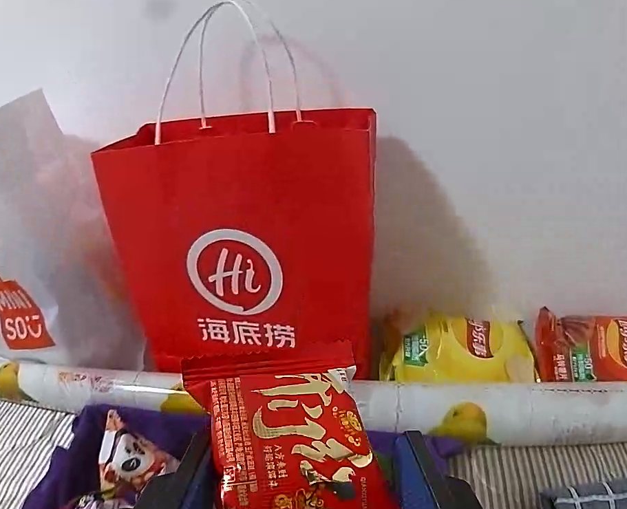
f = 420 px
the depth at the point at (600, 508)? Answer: 23.7 cm
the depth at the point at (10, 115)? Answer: 29.5 cm
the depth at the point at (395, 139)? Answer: 40.8 cm
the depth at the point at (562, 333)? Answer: 41.2 cm
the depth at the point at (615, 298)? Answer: 44.0 cm
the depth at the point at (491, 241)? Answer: 44.0 cm
